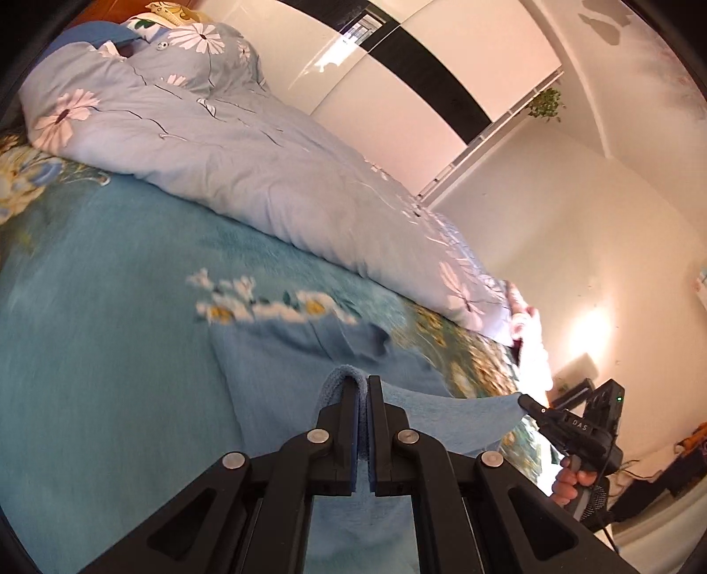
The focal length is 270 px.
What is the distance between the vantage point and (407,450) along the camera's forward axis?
7.2cm

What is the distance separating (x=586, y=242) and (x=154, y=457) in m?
2.78

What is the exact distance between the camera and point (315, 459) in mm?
70

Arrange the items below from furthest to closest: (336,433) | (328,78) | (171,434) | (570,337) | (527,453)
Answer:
(570,337)
(328,78)
(527,453)
(171,434)
(336,433)

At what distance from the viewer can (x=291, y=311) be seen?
1.089ft

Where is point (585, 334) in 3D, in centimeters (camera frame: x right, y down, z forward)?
(180.6, 18.4, 159.2)

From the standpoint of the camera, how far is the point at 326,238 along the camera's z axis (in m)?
0.43

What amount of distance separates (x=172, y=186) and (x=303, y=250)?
0.23m

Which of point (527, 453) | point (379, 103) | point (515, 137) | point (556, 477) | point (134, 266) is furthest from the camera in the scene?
point (515, 137)

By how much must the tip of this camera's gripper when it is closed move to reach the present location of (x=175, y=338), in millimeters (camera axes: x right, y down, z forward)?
(-166, -10, 75)

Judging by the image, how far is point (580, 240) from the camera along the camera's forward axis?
5.796 feet

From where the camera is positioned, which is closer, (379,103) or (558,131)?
(379,103)

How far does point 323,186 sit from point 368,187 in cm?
22.5

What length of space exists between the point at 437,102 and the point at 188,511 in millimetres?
1926

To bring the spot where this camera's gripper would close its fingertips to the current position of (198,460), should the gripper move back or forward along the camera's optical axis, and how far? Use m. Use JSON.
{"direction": "forward", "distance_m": 0.027}

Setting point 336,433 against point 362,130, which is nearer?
point 336,433

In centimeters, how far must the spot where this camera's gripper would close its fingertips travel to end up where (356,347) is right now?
18.4

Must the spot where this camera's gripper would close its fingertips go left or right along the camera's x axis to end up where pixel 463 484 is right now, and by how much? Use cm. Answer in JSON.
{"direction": "right", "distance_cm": 3.0}

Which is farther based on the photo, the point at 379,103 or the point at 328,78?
the point at 379,103

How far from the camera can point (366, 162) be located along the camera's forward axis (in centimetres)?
113.3

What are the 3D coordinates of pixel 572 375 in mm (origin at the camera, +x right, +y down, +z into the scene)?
(1672, 499, 1597)

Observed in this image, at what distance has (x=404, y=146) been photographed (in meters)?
1.52

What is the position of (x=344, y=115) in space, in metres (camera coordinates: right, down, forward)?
(-0.081, -1.153, 1.289)

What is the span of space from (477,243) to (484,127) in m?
1.43

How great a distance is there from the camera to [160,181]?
0.874 feet

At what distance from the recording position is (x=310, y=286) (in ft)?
1.27

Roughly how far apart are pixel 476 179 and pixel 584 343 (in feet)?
7.74
